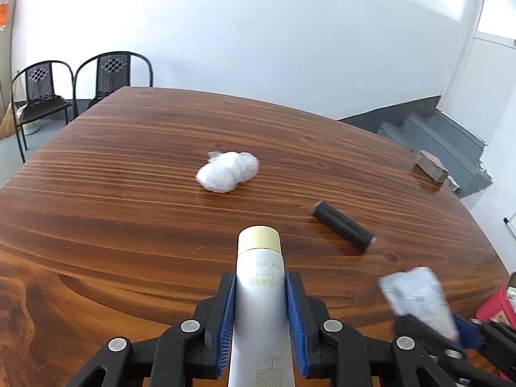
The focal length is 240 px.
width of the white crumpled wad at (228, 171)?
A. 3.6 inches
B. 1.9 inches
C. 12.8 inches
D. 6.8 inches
B
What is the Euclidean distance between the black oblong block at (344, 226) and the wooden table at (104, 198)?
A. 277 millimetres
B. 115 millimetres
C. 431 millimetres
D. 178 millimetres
A
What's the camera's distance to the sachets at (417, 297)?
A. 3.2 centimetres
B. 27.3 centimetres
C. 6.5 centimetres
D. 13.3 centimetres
D
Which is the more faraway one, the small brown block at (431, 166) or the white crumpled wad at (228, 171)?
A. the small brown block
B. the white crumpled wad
A
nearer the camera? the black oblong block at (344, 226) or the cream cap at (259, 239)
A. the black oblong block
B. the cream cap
B
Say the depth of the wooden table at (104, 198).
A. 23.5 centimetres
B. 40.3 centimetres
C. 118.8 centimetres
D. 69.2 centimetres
A
